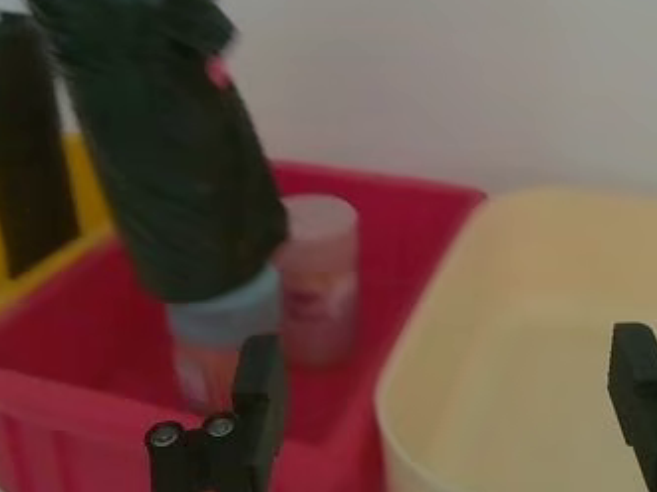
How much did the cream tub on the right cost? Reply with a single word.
Unknown
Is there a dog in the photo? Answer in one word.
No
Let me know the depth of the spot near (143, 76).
Roughly 22.7 cm from the viewpoint.
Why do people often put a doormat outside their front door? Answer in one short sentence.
It lets people wipe dirt off their shoes before going inside.
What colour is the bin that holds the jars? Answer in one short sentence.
The bin is pinkish red.
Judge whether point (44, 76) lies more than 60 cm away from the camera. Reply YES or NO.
NO.
